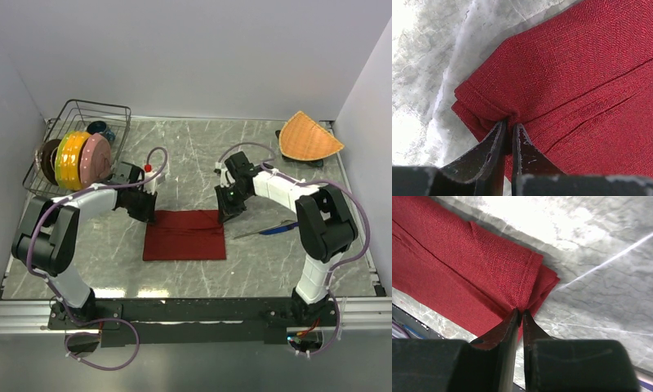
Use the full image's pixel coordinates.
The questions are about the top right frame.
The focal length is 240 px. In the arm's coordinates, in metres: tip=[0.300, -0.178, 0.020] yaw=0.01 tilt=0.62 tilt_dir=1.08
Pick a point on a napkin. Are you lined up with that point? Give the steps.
Napkin: at (601, 61)
Going straight down, the gripper lands at: (506, 120)
Offset right in the picture ≈ 0.059 m
Offset up in the picture ≈ 0.038 m
Picture right, in the arm's axes = (cos(yaw), sin(yaw)) = (cos(0.01), sin(0.01)) = (1.000, 0.010)
Picture up, in the arm's axes = (-sin(yaw), cos(yaw)) = (-0.010, 1.000)
Move = offset right × picture right + offset up × picture up = 0.059 × (1.000, 0.010) + 0.038 × (-0.010, 1.000) = (0.059, 0.039) m
Goal = tip + move = (0.300, -0.178) + (0.059, 0.039) = (0.359, -0.139) m
Distance to move = √(0.059² + 0.039²) = 0.071 m
Lined up (within 0.02 m)? 0.071 ≥ 0.02, so no
